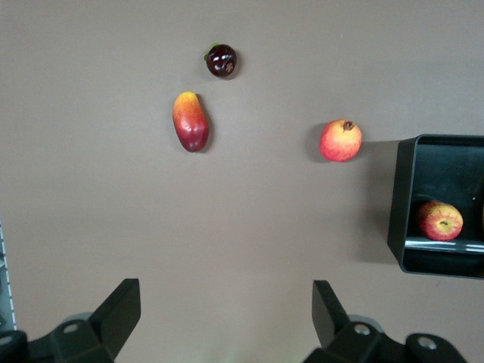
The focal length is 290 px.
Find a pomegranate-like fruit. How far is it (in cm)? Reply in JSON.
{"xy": [340, 141], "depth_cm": 52.1}
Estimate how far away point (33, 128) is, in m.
0.69
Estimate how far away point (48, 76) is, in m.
0.66
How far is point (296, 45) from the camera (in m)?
0.57
